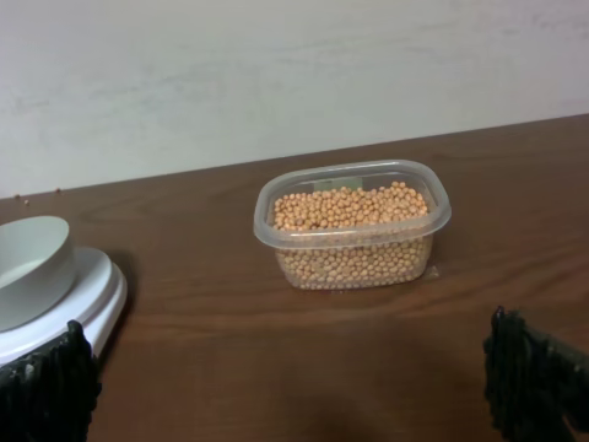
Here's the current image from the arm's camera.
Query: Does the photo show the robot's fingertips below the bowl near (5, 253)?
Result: Yes.
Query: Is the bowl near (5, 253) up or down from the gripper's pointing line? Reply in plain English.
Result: In the gripper's own frame, pointing straight at the bowl near (5, 253) requires the gripper to move down.
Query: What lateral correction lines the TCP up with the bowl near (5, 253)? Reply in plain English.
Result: In the left-right direction, the bowl near (5, 253) is displaced from the claw by 26.5 cm to the left.
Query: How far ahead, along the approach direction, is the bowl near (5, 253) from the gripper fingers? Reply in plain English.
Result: Along the gripper's pointing direction, the bowl near (5, 253) lies ahead of the fingertips by 25.6 cm.
